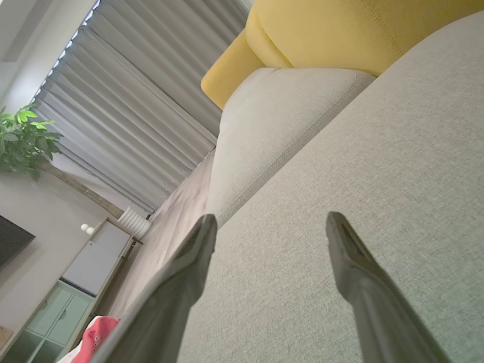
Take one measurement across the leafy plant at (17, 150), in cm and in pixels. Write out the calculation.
Actual span ~ 66.1 cm
Endpoints: (17, 172), (19, 110)
Apparent span = sqrt((19 - 17)**2 + (172 - 110)**2) = 62 px
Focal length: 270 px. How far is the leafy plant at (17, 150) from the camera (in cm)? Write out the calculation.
Depth = focal length * actual span / apparent span = 270 * 66.1 / 62 = 287.9 cm
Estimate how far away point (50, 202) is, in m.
2.96
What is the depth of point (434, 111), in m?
0.25
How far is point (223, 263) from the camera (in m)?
0.36
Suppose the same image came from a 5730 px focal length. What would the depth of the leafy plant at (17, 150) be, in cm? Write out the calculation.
Depth = focal length * actual span / apparent span = 5730 * 66.1 / 62 = 6108.9 cm
